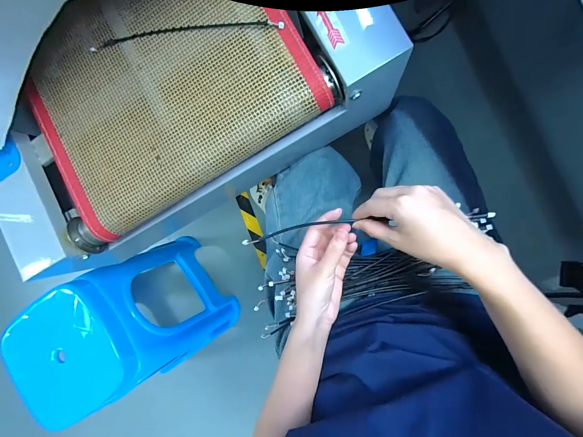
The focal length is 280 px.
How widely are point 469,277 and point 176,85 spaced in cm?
42.7

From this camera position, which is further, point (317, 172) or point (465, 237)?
point (317, 172)

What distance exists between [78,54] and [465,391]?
63.7 cm

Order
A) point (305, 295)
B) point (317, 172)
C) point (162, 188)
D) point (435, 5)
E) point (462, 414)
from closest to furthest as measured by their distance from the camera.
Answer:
1. point (462, 414)
2. point (305, 295)
3. point (162, 188)
4. point (317, 172)
5. point (435, 5)

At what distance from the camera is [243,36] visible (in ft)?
1.245

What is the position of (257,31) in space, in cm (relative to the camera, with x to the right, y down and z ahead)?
(-4.5, -24.7, 37.5)

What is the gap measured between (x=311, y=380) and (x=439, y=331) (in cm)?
15.9

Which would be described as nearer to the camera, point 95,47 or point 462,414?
point 462,414

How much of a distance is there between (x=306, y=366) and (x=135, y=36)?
0.502m

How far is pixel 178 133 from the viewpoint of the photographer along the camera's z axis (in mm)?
397

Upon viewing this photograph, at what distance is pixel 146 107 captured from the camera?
1.336 feet

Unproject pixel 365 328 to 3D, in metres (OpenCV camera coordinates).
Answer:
(0.090, 0.134, 0.344)

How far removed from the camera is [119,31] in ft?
1.363

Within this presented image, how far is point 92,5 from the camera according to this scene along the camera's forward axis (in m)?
0.420

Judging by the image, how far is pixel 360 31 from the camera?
13.20 inches

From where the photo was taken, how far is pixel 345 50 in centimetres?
34.0

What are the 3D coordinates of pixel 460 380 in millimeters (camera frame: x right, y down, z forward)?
(158, 152, 265)

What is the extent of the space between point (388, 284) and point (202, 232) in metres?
0.744

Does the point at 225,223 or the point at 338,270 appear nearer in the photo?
the point at 338,270

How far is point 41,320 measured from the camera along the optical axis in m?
0.636

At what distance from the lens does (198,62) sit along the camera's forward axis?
39.3cm

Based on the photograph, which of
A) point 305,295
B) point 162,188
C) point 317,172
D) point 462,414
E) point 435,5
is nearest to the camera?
point 462,414

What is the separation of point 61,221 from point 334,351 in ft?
1.429
